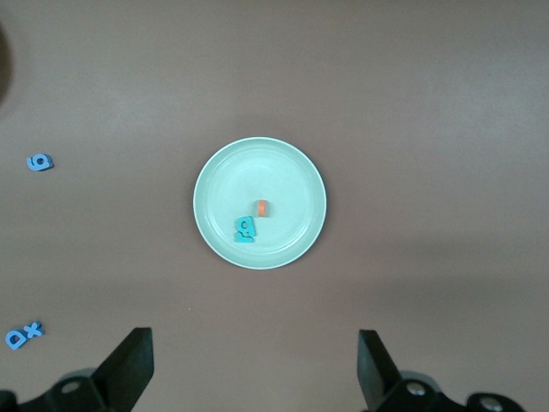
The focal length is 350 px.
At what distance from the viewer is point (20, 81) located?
53.6 cm

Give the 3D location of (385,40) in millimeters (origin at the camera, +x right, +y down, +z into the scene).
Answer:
(163, -243, 508)

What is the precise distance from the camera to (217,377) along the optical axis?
0.59 meters

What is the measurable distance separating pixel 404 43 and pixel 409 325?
0.44 m

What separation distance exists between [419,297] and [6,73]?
2.390 ft

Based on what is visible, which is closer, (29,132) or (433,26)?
(433,26)

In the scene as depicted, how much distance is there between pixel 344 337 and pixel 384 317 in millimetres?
73

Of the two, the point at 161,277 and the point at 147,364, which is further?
the point at 161,277

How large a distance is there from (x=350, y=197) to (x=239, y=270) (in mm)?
211

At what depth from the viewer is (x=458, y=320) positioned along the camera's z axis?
1.831 feet

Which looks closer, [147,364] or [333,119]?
[147,364]

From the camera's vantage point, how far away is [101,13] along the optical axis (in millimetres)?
519

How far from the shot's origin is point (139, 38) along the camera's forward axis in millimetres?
521

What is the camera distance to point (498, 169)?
52.5 cm

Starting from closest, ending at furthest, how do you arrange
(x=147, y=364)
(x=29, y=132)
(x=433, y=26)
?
(x=147, y=364) < (x=433, y=26) < (x=29, y=132)

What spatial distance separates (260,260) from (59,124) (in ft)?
1.23

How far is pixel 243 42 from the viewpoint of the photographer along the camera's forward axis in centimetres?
51.6

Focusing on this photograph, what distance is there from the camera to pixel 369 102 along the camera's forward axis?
1.707ft

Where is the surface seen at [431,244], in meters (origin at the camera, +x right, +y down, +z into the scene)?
(0.248, 0.061, 0.544)

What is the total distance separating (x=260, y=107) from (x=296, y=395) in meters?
0.48

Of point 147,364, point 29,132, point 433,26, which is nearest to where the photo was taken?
point 147,364

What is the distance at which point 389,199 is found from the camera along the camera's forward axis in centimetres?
53.7

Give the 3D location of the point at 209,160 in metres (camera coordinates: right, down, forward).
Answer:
(-0.095, -0.066, 0.514)
